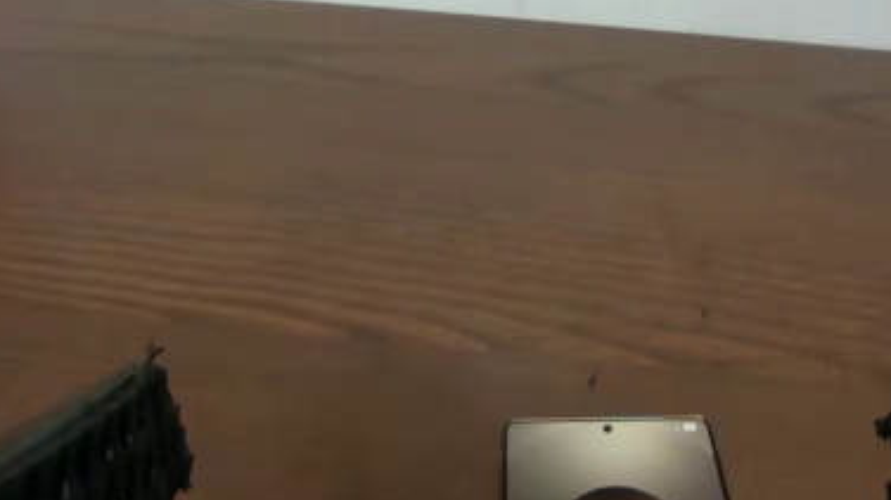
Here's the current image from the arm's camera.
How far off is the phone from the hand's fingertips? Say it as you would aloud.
Nineteen centimetres.
